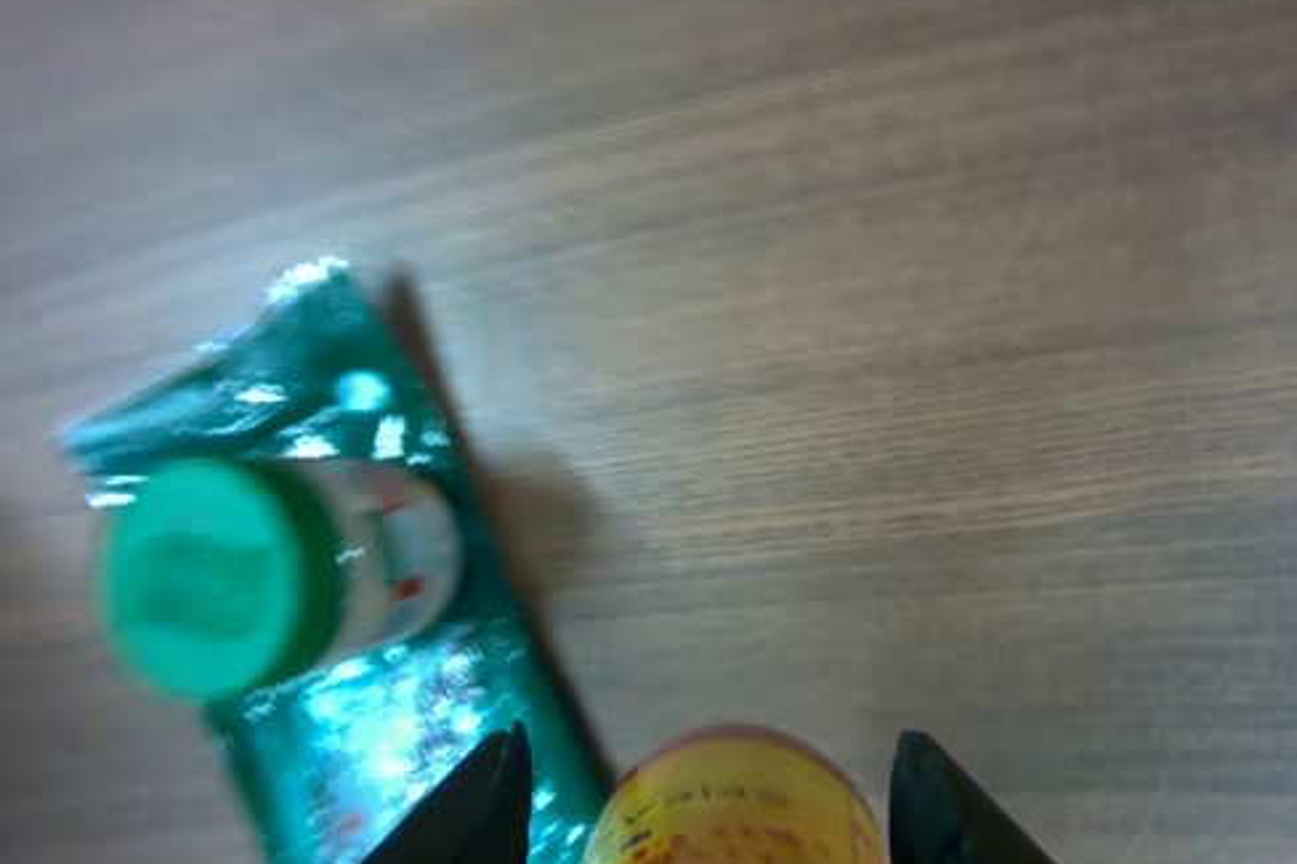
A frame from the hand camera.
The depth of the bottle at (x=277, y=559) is 8.7 in.
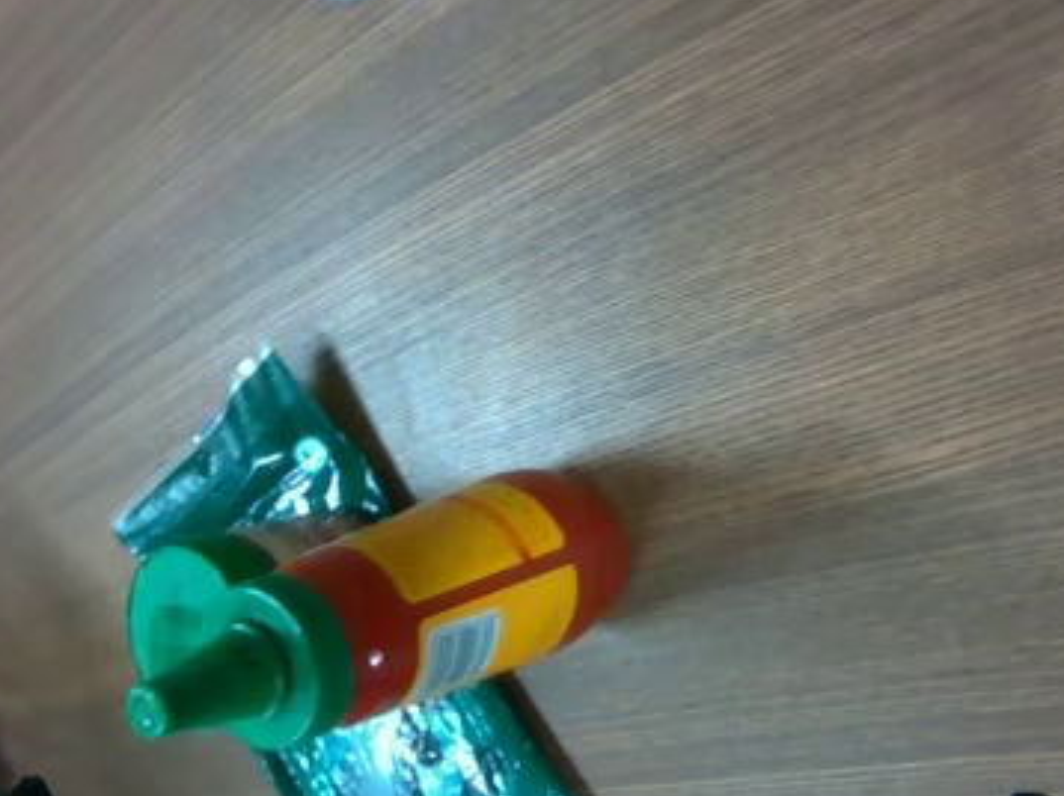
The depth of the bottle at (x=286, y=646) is 8.5 in.
